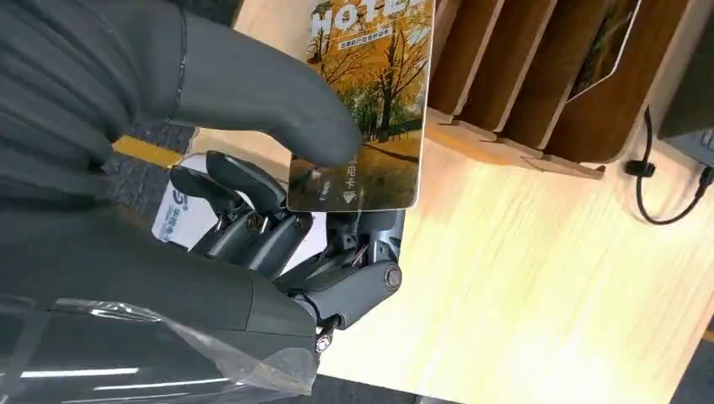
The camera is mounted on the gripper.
<question>What depth would a depth sensor at the camera report for the surface at (541,248)? (in cm)</question>
<answer>34.9 cm</answer>
<question>Need depth of the surface at (503,241) from the camera. (in cm)</question>
<answer>33.6 cm</answer>
<question>Say which is more distant from the camera: the surface at (379,362) or the surface at (584,119).</question>
<answer>The surface at (379,362)</answer>
<question>Which would the camera see as farther away: the surface at (466,71) or the surface at (685,348)?</question>
<answer>The surface at (685,348)</answer>
